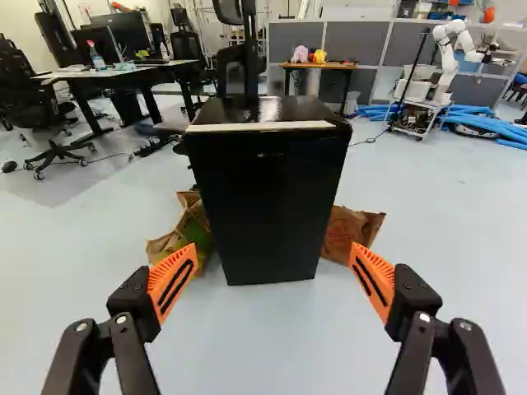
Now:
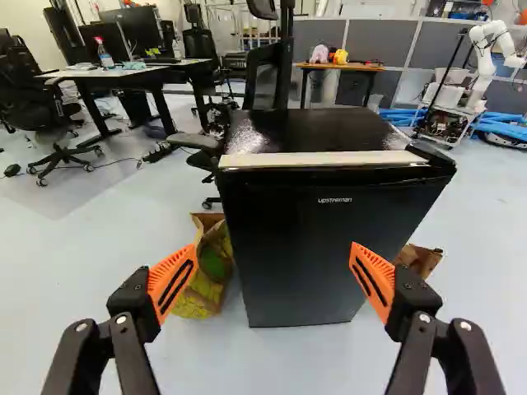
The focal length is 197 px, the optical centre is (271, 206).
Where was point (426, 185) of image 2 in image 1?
[336, 142]
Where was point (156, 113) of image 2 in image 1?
[146, 112]
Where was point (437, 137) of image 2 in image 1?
[408, 129]
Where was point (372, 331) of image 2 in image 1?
[333, 285]
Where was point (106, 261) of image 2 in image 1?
[102, 240]
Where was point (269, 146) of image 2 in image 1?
[229, 120]
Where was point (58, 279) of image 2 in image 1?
[58, 256]
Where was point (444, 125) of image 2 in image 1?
[414, 118]
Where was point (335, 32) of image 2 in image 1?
[314, 33]
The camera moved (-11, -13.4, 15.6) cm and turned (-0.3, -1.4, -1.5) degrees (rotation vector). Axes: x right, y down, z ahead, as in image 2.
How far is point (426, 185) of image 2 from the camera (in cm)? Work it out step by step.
In image 1: (336, 142)
Lens distortion: small
Corrected for the turn = (336, 142) rotated by (0.3, 1.4, 1.5) degrees = (343, 142)
Shift in x = 343 − 426 = -83 px
Pixels from centre = 343 − 271 = 72 px
Depth = (focal length × move right − pixels from centre × move ahead) ÷ shift = (197 × (-11) − 72 × 15.6) ÷ (-83) = (-2167 − 1123.2) ÷ (-83) = -3290.2 ÷ (-83) = 39.6 cm
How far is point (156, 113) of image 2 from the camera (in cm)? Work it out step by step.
In image 1: (146, 112)
Lens distortion: small
Corrected for the turn = (146, 112) rotated by (0.3, 1.4, 1.5) degrees = (155, 109)
Shift in y = 109 − 113 = -4 px, too small to triangulate
Estimated depth ≈ 327.7 cm
